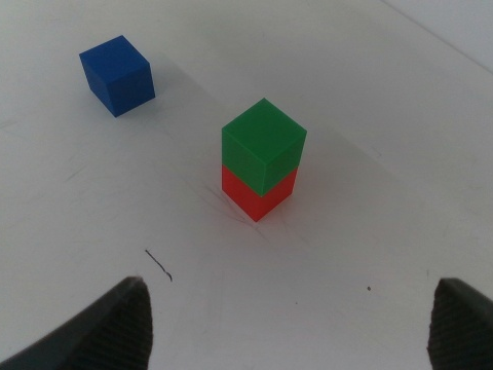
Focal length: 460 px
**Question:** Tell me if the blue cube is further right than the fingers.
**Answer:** No.

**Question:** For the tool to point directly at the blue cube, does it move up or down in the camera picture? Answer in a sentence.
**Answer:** To aim directly at the blue cube, the end effector must shift, in its own camera frame, up.

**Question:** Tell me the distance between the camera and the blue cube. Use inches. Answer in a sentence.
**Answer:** Relative to the camera, the blue cube sits at a depth of 18.1 inches.

